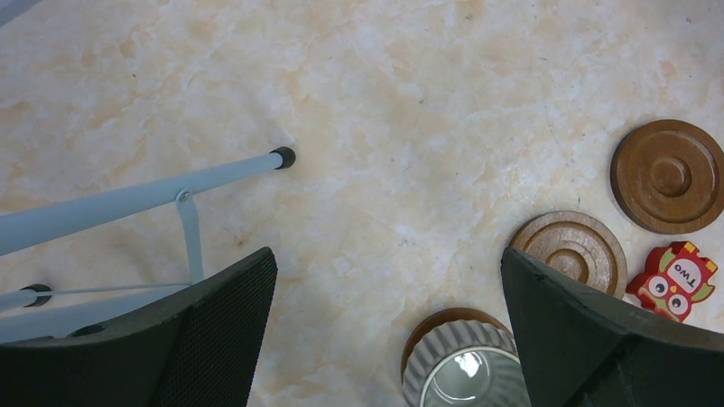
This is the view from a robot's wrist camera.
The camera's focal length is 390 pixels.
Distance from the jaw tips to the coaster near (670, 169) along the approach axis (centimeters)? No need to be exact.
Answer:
18 cm.
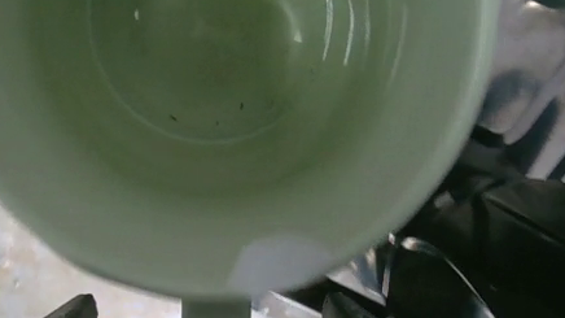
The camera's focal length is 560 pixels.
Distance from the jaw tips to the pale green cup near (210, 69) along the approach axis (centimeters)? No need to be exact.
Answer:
7 cm.
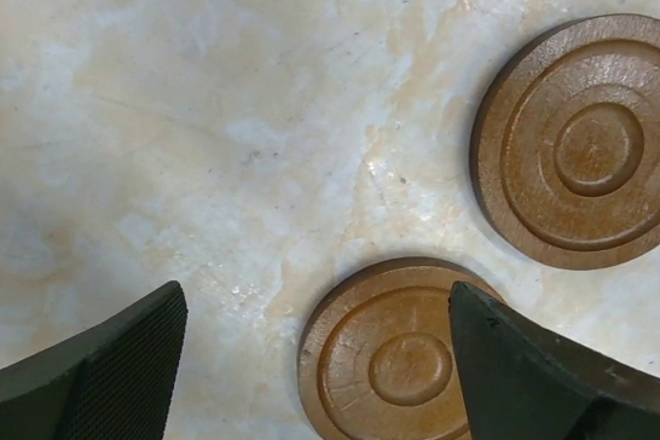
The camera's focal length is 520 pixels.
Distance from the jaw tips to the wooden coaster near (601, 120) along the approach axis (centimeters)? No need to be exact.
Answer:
10 cm.
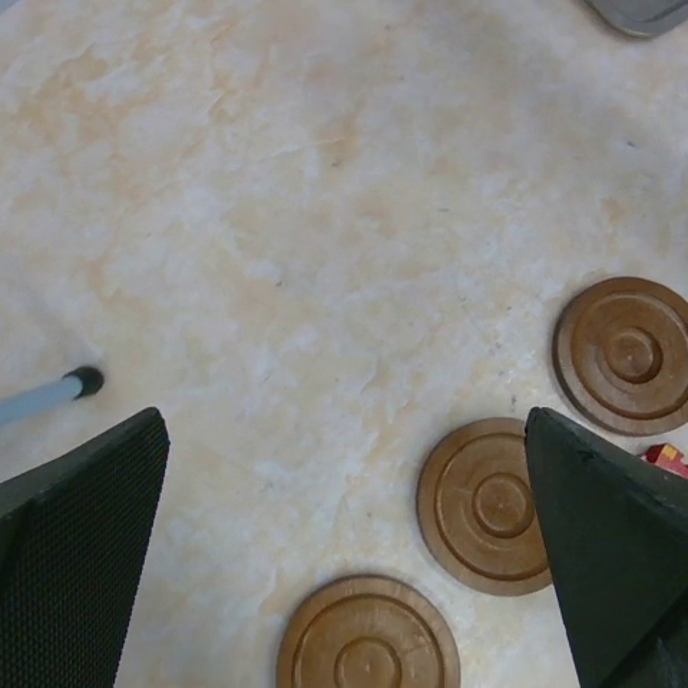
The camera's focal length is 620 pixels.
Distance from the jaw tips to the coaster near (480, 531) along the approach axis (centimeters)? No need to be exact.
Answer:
8 cm.
